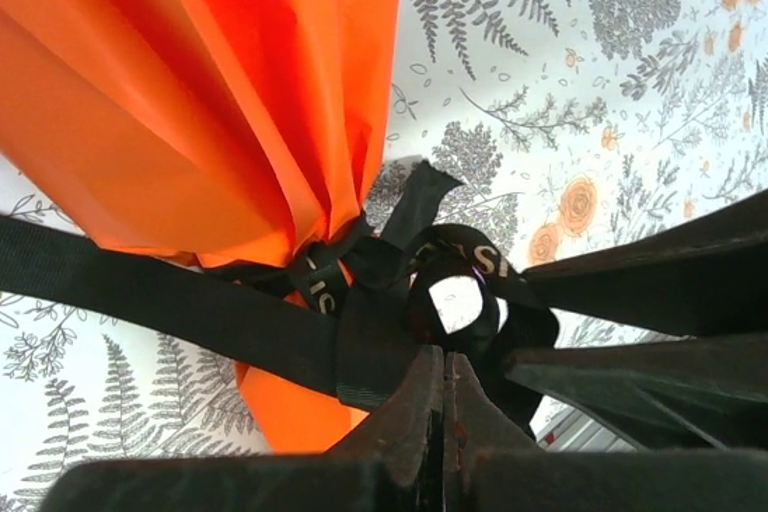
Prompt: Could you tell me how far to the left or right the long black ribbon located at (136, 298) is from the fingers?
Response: left: 111 mm

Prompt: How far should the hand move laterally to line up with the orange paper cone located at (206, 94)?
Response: left: 61 mm

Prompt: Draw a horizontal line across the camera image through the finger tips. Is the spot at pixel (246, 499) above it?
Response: no

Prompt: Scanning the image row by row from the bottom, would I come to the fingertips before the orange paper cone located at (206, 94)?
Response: yes

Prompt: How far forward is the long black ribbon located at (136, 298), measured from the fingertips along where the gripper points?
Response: 42 mm

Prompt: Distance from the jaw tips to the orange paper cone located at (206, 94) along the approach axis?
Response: 45 mm

